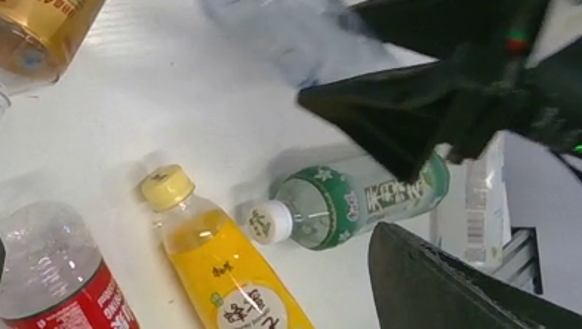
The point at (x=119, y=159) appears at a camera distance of 406mm.
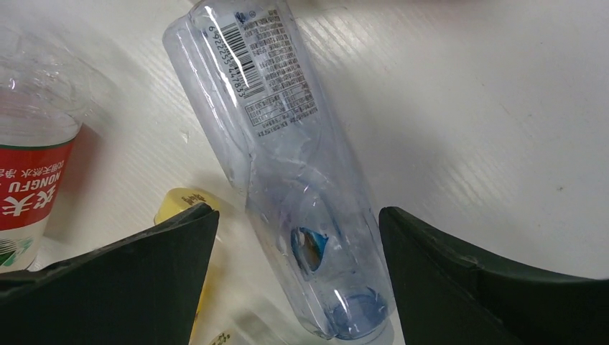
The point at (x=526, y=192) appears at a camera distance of 168mm.
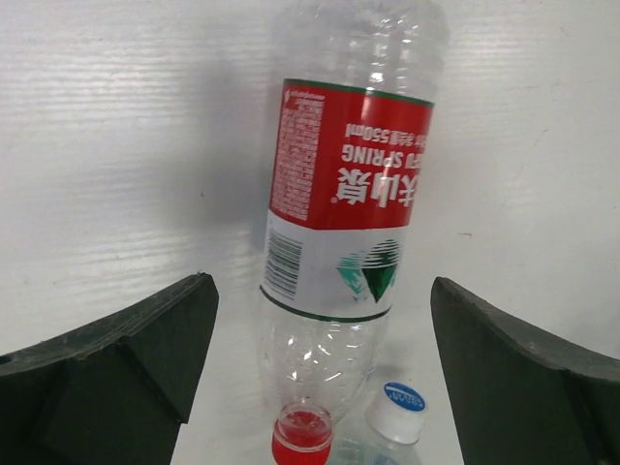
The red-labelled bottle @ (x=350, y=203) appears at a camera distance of 162mm.
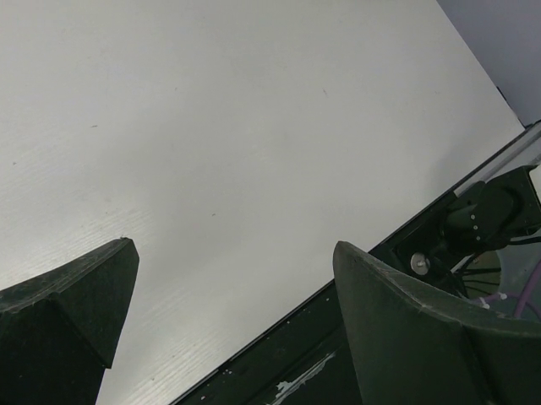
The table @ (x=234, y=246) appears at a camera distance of 426mm.
